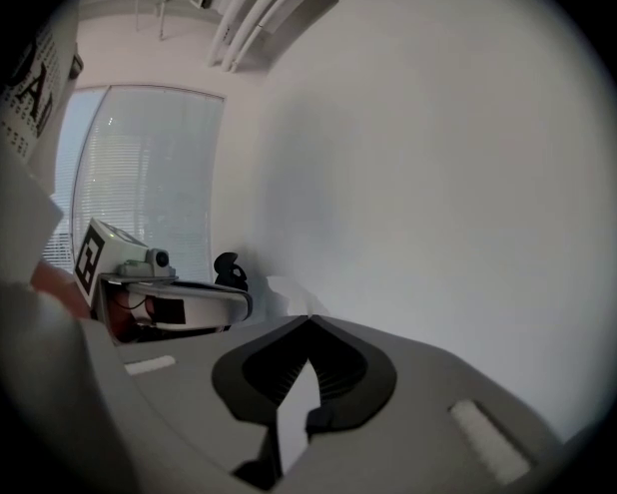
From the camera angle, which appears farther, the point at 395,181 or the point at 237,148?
the point at 237,148

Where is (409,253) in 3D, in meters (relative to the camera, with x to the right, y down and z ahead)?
(0.256, 0.019, 0.340)

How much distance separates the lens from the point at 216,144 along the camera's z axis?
100.9 centimetres

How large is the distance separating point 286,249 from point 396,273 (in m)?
0.554

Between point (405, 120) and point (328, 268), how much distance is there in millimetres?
549

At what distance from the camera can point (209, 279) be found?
1129 mm

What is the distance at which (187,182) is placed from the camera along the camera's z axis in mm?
929

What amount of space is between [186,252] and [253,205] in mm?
659

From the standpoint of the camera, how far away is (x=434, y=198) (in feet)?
0.925

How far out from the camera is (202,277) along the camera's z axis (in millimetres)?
1090

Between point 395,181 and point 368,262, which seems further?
point 368,262

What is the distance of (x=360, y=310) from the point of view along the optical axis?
465 millimetres

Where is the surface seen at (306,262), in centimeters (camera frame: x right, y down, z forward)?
(-1.1, 7.2, 67.8)

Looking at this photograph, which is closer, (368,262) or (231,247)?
(368,262)

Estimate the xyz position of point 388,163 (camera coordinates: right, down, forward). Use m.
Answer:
(0.226, -0.234, 0.360)

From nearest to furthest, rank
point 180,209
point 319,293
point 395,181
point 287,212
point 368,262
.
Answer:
1. point 395,181
2. point 368,262
3. point 319,293
4. point 287,212
5. point 180,209

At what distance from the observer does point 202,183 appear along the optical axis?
1005 millimetres

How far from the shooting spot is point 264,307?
3.487ft

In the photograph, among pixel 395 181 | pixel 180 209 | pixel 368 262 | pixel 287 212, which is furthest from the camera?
pixel 180 209

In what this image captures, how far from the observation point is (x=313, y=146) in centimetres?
58.4

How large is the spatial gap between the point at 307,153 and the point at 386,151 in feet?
1.270

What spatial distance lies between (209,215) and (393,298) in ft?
4.329

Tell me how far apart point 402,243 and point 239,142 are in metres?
1.492
